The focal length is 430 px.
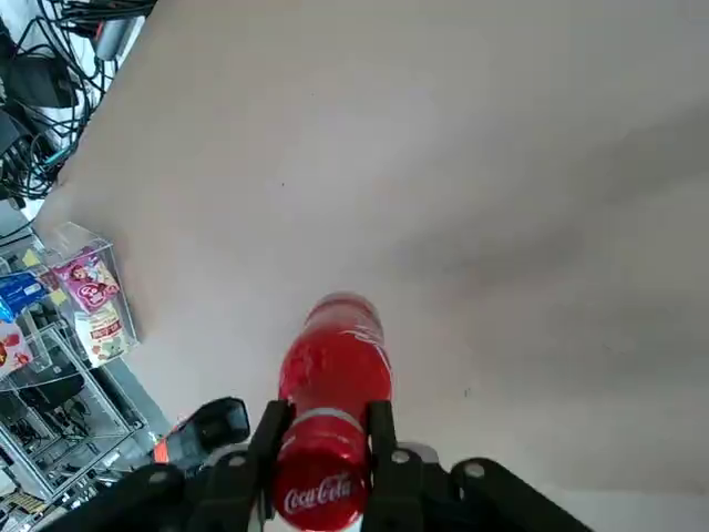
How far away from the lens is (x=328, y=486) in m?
0.12

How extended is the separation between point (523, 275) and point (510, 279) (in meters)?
0.02

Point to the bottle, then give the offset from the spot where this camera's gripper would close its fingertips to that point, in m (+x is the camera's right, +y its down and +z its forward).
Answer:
(334, 370), offset (0.000, -0.015, 0.010)

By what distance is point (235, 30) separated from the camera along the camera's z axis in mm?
540

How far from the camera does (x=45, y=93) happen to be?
77.1 centimetres

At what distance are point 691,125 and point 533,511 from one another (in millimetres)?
391

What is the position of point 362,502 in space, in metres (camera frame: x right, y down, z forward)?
(0.002, 0.064, 0.116)

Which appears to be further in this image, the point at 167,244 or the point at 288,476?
the point at 167,244

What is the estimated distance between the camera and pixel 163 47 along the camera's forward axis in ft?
2.03

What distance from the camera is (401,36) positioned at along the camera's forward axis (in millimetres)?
437

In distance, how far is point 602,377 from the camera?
19.27 inches

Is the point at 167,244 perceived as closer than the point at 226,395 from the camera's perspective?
Yes

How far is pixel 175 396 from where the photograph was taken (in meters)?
1.17

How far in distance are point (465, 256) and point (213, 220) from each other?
0.44m

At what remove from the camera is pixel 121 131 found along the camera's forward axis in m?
0.76

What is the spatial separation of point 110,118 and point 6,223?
27.74 inches

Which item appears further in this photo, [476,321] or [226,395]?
[226,395]

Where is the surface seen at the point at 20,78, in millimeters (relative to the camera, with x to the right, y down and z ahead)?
(-608, -344, 774)
